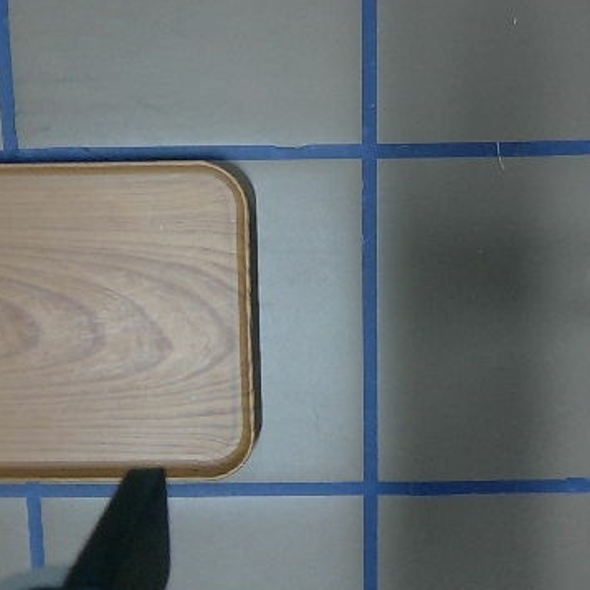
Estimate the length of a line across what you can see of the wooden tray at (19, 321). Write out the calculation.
Physical size ≈ 22.5 cm
Edges: (28, 166), (32, 478)
Size in the image = √((32 − 28)² + (478 − 166)²) = 312 px
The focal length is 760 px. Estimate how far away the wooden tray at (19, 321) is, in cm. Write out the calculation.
Distance from the camera = focal length × physical size ÷ size in the image = 760 × 22.5 ÷ 312 = 54.8 cm
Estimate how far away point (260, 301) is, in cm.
53.2
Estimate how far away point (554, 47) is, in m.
0.509
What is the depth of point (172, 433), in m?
0.543
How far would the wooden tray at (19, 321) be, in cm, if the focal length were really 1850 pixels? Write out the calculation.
Distance from the camera = focal length × physical size ÷ size in the image = 1850 × 22.5 ÷ 312 = 133.4 cm
